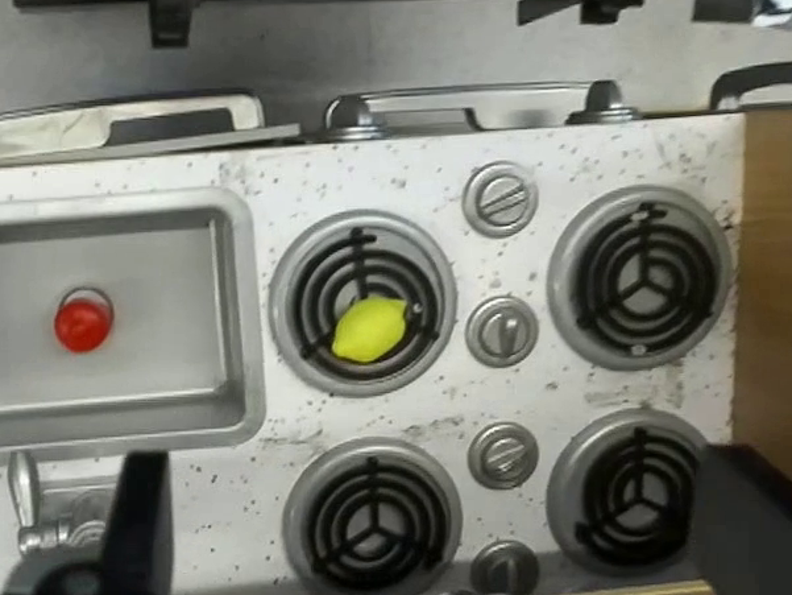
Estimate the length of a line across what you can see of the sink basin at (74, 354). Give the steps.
Physical size ≈ 18.3 cm
Opposite edges: (62, 199), (83, 456)
Size in the image = √((83 - 62)² + (456 - 199)²) = 258 px
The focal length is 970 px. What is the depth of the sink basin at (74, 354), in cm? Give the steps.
Distance = focal length · physical size / size in the image = 970 · 18.3 / 258 = 68.8 cm
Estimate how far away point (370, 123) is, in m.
0.70
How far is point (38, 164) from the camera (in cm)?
65.9
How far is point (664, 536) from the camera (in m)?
0.74
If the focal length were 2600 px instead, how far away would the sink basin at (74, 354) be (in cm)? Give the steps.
Distance = focal length · physical size / size in the image = 2600 · 18.3 / 258 = 184.4 cm
